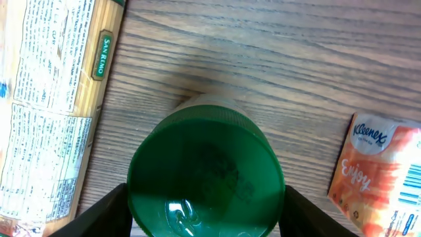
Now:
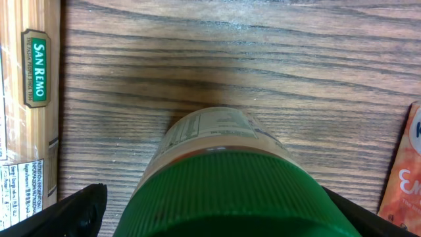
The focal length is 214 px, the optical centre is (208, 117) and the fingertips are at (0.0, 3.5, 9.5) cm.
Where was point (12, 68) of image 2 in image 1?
[90, 53]
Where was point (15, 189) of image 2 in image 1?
[72, 134]
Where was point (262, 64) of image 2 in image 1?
[252, 72]
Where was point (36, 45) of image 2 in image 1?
[106, 40]
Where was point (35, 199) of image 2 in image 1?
[81, 146]
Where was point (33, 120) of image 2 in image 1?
[93, 88]
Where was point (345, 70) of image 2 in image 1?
[309, 83]
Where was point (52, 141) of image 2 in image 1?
[98, 107]
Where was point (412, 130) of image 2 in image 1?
[352, 130]
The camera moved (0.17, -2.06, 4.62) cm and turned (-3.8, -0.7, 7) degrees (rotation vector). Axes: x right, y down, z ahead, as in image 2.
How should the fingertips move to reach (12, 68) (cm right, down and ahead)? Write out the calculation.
In image 1: (90, 53)
Lens distortion: small
Without the rotation = (90, 53) rotated by (3.8, 0.7, -7) degrees = (83, 53)
Shift in x = 83 − 12 = 71 px
Pixels from centre = 83 − 208 = -125 px
Depth = (focal length × move right − pixels from centre × move ahead) / shift = (214 × 0.17 − (-125) × 4.62) / 71 = (36.38 − (-577.5)) / 71 = 613.88 / 71 = 8.6 cm
Right of the camera = (x − centre x) × depth / focal length = (12 − 208) × 8.6 / 214 = -7.9 cm
Down from the camera = (y − centre y) × depth / focal length = (68 − 117) × 8.6 / 214 = -2.0 cm
Offset = (right, down, depth) − fingertips = (-7.9, -2.0, 8.6) − (0.0, 3.5, 9.5) = (-7.9, -5.5, -0.9) cm
Between the fingers? no
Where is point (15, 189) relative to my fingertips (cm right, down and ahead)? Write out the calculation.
In image 1: (72, 134)
Lens distortion: small
Without the rotation = (72, 134) rotated by (3.8, 0.7, -7) degrees = (79, 136)
Shift in x = 79 − 15 = 64 px
Pixels from centre = 79 − 208 = -129 px
Depth = (focal length × move right − pixels from centre × move ahead) / shift = (214 × 0.17 − (-129) × 4.62) / 64 = (36.38 − (-595.98)) / 64 = 632.36 / 64 = 9.9 cm
Right of the camera = (x − centre x) × depth / focal length = (15 − 208) × 9.9 / 214 = -8.9 cm
Down from the camera = (y − centre y) × depth / focal length = (189 − 117) × 9.9 / 214 = 3.3 cm
Offset = (right, down, depth) − fingertips = (-8.9, 3.3, 9.9) − (0.0, 3.5, 9.5) = (-8.9, -0.2, 0.4) cm
Between the fingers? no
